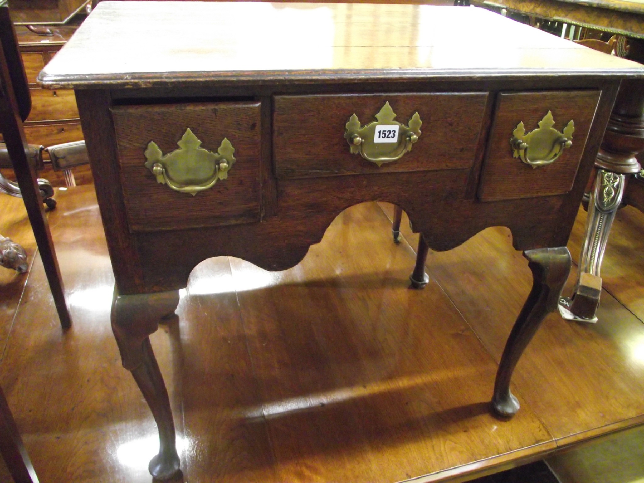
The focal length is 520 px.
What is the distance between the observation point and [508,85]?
2.18 ft

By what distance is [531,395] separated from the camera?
3.37ft

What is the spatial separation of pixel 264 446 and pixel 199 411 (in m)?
0.15

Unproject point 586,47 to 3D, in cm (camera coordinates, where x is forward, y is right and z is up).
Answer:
(80, 41, 30)

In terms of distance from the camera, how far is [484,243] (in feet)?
5.02

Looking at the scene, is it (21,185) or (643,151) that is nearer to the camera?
(21,185)

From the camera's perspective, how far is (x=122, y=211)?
2.01 feet

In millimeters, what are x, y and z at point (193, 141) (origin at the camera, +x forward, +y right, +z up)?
(580, -144, 112)

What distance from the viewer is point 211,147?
0.60 metres

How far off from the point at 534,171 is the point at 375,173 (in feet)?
0.78

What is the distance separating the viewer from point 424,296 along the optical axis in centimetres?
130

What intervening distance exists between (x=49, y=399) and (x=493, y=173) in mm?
876

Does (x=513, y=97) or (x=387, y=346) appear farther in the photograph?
(x=387, y=346)

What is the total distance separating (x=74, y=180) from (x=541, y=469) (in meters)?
1.79

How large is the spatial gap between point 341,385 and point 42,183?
1007 mm

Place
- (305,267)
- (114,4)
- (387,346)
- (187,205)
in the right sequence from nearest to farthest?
(187,205), (114,4), (387,346), (305,267)

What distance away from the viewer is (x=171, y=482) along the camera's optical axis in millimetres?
839

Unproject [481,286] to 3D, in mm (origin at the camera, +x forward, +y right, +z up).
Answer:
(1347, 415, -117)

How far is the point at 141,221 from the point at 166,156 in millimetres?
91

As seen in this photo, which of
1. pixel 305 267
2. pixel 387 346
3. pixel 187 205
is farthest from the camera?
pixel 305 267

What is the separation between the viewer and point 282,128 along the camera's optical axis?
0.61m

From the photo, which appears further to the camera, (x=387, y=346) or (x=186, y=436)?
(x=387, y=346)

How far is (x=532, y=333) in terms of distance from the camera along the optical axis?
884 millimetres
